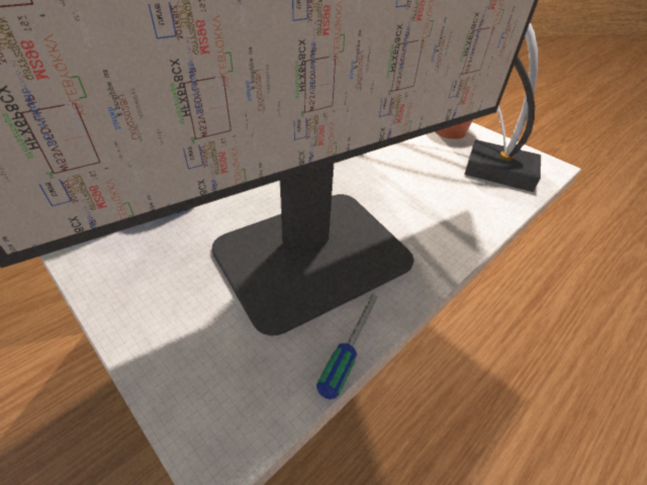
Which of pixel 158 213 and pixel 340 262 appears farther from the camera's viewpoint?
pixel 340 262

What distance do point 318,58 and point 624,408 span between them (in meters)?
1.182

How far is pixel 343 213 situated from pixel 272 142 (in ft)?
0.701

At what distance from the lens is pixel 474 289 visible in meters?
1.257

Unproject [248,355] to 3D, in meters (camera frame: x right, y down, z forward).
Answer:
(-0.077, 0.115, 0.395)

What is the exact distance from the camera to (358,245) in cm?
50.1

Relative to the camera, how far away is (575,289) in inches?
50.20

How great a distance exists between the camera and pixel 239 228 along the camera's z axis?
0.513 meters

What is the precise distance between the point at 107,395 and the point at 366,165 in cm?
85.6

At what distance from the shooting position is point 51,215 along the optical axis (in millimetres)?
285

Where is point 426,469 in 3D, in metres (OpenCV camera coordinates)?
(0.232, 0.514, 0.876)

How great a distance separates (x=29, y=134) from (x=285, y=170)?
0.200 metres

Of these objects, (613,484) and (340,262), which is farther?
(613,484)

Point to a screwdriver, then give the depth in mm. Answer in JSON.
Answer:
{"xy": [342, 360], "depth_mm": 370}

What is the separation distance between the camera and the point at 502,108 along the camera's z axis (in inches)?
87.61

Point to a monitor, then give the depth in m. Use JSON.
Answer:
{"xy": [236, 123], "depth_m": 0.319}

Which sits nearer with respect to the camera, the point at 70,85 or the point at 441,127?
the point at 70,85

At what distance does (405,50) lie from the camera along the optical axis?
366 mm

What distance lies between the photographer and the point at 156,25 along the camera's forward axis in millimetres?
246
